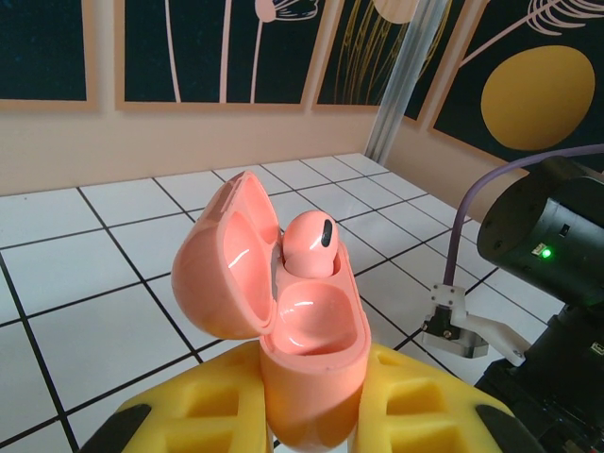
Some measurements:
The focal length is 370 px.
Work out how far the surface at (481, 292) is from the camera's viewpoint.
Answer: 50.8 centimetres
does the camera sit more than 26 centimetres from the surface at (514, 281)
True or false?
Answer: true
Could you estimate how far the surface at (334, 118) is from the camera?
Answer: 75.4 centimetres
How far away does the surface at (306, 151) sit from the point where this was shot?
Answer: 74.8 centimetres
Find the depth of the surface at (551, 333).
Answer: 23.6 centimetres
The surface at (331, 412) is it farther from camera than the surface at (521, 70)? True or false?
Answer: false
